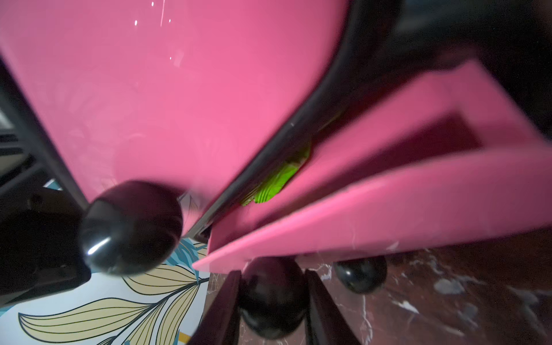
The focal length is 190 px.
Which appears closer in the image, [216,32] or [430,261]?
[216,32]

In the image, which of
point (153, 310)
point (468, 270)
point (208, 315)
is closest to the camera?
point (208, 315)

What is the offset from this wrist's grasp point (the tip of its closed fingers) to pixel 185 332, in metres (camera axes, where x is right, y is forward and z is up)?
(-0.222, 0.405, -0.341)

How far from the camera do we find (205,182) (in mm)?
68

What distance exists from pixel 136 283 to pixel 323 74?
62.1 centimetres

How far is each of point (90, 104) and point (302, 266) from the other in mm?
117

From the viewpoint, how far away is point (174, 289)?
51.3 cm

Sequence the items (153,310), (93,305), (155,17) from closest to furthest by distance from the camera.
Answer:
1. (155,17)
2. (93,305)
3. (153,310)

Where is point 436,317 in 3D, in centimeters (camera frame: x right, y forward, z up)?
(9.2, 10.7, -7.6)

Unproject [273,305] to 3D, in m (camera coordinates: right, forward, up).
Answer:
(0.001, 0.073, -0.048)

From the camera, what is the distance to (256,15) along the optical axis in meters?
0.037

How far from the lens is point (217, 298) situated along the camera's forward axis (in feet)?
0.242

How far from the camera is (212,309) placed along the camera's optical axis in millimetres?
69

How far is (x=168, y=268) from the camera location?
1.698ft

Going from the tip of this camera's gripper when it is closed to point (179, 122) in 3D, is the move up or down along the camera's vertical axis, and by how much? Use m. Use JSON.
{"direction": "up", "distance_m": 0.062}

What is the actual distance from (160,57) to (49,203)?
177 mm

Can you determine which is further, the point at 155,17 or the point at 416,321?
the point at 416,321

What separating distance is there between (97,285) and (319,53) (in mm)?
631

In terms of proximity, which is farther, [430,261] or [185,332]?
[185,332]

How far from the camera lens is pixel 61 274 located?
0.143m

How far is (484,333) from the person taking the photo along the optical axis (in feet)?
0.300

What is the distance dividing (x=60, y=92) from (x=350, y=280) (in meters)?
0.140

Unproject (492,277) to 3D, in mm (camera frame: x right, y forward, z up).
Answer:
(107, 94, -49)

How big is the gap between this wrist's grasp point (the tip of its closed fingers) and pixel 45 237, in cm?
17.0

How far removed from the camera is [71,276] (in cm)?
14.8

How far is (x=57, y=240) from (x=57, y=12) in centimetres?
18.1

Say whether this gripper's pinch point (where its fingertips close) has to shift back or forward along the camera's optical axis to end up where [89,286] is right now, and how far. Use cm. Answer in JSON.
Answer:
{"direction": "forward", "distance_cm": 34.0}
